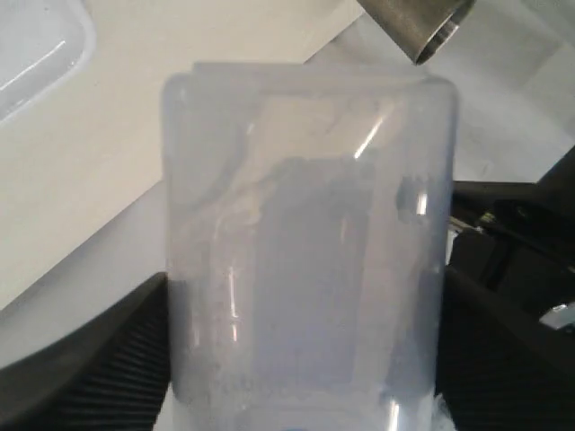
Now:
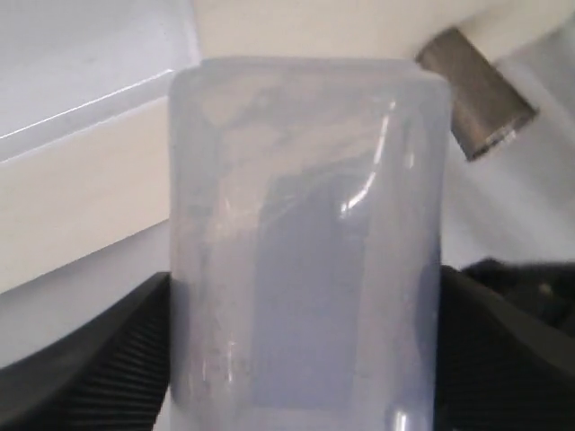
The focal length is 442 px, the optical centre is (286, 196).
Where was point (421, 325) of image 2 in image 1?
moved
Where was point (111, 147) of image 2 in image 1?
[45, 142]
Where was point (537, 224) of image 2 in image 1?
[505, 114]
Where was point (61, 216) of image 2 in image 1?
[24, 224]
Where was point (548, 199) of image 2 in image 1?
[511, 86]
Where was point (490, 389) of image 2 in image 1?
on the gripper
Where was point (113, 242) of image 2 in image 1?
[92, 237]
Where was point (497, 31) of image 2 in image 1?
out of view
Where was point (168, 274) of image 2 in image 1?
on the gripper
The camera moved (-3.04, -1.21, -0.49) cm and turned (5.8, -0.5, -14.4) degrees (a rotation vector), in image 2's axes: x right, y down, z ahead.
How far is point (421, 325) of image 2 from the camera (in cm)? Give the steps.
Match in image 1: it moved, so can't triangulate
Depth by eye ~ 10.5 cm
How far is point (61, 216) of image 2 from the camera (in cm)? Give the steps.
Match in image 1: (24, 224)
Lens distortion: small
With the camera's turn undone = (24, 224) rotated by (-5.8, 0.5, 14.4) degrees = (24, 203)
Shift in x = 24 - 61 = -37 px
Pixels from centre = 24 - 286 = -262 px
Depth = (focal length * move right - pixels from centre * move ahead) / shift = (442 * (-3.04) - (-262) * (-0.49)) / (-37) = (-1343.68 - 128.38) / (-37) = -1472.06 / (-37) = 39.8 cm
